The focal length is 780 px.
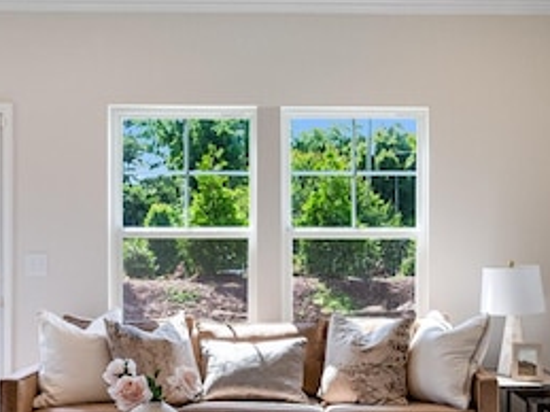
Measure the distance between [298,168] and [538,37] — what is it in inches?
62.7

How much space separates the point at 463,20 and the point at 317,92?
0.95 meters

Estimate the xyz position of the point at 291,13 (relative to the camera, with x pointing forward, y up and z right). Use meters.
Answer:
(4.65, 1.09, 0.11)

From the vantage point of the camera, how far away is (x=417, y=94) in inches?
180

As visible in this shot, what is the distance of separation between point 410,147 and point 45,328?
2312 mm

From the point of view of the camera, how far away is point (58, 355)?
12.6ft

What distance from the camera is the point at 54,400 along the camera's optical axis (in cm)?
372

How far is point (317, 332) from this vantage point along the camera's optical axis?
4205mm

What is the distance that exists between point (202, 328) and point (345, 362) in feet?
2.78

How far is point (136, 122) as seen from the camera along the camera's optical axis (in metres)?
4.71

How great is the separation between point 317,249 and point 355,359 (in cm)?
94

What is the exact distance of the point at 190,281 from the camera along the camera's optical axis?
4605 mm

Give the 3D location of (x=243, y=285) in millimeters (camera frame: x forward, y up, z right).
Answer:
(4600, -478, -186)

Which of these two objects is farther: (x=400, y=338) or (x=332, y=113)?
(x=332, y=113)

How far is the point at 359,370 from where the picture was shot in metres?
3.81

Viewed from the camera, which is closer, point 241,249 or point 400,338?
point 400,338

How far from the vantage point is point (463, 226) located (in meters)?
4.50

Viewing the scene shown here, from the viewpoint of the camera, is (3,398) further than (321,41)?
No

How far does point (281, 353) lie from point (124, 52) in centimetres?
199

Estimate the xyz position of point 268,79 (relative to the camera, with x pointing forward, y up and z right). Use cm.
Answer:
(462, 72, -3)

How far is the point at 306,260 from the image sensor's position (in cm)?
461
